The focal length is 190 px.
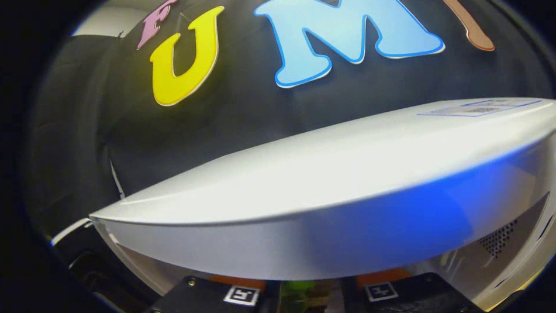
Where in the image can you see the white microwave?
[337,179]

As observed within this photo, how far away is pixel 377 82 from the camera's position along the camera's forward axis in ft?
0.93

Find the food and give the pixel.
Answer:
(299, 296)

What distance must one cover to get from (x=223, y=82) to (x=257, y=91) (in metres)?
0.09

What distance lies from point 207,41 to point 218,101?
0.21 metres

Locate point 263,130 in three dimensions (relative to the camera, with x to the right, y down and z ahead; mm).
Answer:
(-30, -59, 380)

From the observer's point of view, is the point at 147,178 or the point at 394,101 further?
the point at 147,178

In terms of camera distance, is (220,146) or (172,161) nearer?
(220,146)

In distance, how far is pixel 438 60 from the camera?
0.22 metres

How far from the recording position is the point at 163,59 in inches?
17.52

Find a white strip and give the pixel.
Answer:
(68, 231)

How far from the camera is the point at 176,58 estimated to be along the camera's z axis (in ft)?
1.40

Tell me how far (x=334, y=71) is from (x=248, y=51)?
195mm

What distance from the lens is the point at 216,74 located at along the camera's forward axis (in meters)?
0.39

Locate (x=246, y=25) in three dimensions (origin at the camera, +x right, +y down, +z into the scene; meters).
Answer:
(-0.091, -0.353, 0.346)

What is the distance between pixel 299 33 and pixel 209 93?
24.9 cm

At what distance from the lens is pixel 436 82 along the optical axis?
23.7cm

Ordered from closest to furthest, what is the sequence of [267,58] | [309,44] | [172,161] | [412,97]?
[412,97]
[309,44]
[267,58]
[172,161]

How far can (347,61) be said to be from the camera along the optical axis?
29.2 cm

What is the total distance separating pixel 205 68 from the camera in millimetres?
397
